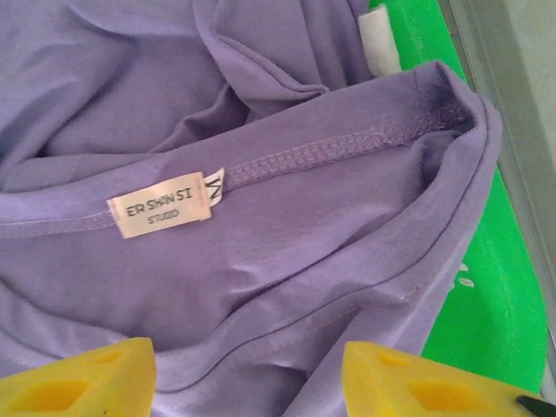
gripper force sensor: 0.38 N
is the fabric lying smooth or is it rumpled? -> rumpled, with loose folds
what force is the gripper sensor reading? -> 0.38 N
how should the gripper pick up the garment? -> pinch a fold of the fabric gently and lift slowly so it doesn't snag or stretch.
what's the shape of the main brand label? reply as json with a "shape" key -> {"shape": "rectangular"}
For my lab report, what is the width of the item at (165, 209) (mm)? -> 16 mm
